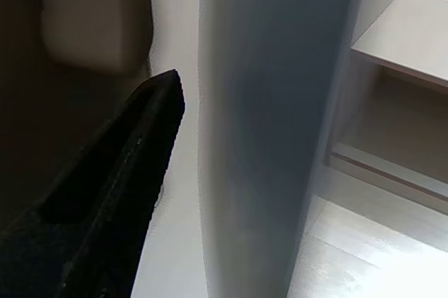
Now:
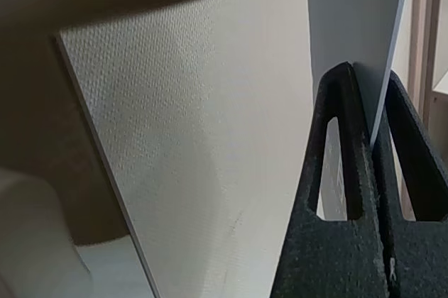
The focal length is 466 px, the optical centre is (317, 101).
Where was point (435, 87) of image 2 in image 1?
[353, 46]
